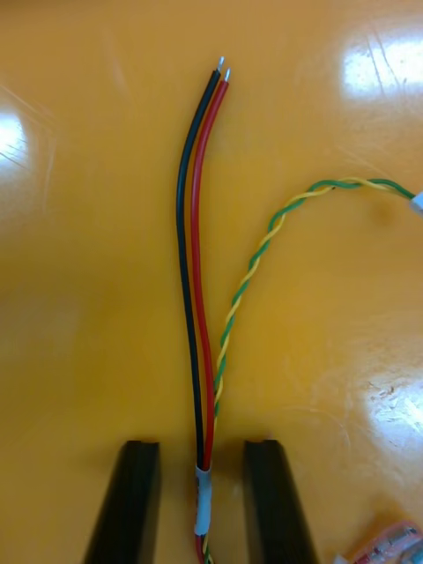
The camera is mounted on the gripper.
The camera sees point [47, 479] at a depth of 10.3 cm.
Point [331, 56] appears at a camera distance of 7.5 cm.
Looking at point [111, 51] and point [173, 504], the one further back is point [173, 504].
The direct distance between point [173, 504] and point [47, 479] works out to 3.8 cm.
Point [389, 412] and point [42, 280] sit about 10.1 cm from each other.
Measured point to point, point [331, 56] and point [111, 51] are 4.8 cm apart.
